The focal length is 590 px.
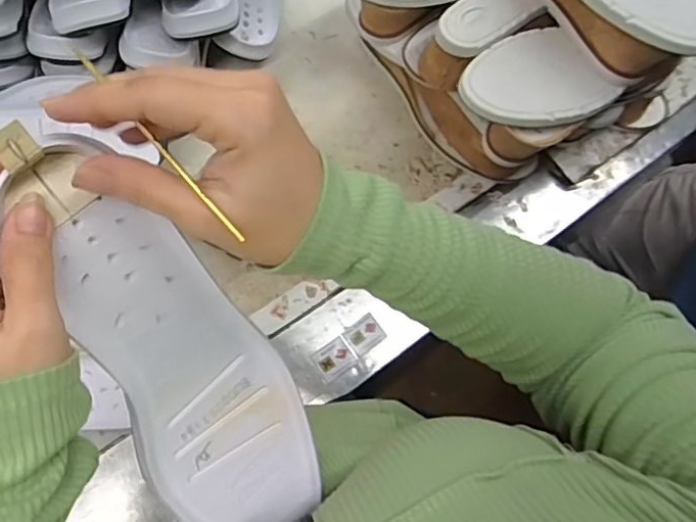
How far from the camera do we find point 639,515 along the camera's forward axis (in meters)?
0.230

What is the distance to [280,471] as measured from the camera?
34.4 centimetres

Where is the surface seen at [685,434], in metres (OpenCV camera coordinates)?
(0.138, 0.071, 0.271)

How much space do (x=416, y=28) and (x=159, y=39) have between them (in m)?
0.253

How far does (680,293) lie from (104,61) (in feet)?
2.252

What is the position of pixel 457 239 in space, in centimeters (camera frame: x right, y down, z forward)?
(5.2, -1.2, 29.9)

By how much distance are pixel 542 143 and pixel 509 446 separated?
327 mm

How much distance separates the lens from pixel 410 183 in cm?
64.1

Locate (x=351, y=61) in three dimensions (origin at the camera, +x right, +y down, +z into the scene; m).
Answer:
(0.001, -0.237, 0.682)

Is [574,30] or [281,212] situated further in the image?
[574,30]

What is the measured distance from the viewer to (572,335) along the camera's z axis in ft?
1.089

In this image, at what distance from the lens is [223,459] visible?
330mm

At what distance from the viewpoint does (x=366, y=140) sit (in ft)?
2.133

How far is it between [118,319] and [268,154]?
0.387 feet

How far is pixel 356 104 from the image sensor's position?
667 mm

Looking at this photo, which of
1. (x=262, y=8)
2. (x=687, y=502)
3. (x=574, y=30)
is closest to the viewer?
(x=687, y=502)

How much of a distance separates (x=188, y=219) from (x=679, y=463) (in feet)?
0.730

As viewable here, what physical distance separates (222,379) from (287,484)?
75 mm

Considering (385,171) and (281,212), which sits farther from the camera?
(385,171)

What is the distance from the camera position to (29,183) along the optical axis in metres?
0.233

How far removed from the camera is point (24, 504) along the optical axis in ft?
0.722

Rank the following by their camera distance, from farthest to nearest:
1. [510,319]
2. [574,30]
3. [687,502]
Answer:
[574,30] → [510,319] → [687,502]

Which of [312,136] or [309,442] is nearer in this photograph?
[309,442]
